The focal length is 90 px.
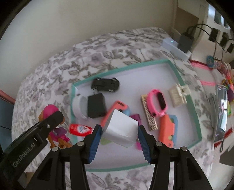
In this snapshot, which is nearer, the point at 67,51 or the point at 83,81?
the point at 83,81

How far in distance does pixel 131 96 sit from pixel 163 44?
247mm

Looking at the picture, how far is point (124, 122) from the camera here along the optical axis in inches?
4.58

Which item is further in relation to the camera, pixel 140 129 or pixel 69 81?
pixel 69 81

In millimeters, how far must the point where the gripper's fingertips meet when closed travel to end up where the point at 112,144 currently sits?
84

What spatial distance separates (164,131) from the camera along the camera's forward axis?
0.158m

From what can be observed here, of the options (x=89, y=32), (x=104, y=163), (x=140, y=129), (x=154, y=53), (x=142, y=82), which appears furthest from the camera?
(x=89, y=32)

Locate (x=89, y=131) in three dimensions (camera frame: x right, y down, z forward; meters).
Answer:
(-0.062, 0.060, 0.179)

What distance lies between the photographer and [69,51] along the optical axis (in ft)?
1.179

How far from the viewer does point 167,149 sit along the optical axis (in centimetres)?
6.4

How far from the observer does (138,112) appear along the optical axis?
0.202 m

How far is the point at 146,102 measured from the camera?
18.4 cm

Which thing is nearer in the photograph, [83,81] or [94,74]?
[83,81]

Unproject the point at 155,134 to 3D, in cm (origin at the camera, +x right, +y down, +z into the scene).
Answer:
(8.1, 7.0, 17.8)

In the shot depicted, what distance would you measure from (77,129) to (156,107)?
18.4 centimetres

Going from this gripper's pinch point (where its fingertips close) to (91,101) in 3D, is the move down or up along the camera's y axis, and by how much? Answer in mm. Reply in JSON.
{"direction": "up", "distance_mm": 41}

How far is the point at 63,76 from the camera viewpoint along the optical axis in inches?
11.71

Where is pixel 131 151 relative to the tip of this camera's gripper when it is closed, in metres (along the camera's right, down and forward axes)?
(0.027, 0.069, 0.047)

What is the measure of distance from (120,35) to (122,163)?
1.543 ft

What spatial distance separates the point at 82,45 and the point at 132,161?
19.54 inches

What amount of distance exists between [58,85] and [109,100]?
228 mm

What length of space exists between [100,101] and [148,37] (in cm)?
33.5

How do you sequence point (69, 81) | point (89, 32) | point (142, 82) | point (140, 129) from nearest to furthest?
point (140, 129) → point (142, 82) → point (69, 81) → point (89, 32)

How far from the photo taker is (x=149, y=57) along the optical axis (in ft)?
0.830

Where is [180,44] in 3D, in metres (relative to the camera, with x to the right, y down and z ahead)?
(0.204, -0.192, 0.195)

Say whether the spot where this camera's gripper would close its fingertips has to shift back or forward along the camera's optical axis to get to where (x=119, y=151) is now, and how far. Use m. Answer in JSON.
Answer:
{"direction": "forward", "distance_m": 0.052}

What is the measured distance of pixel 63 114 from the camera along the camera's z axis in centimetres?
24.3
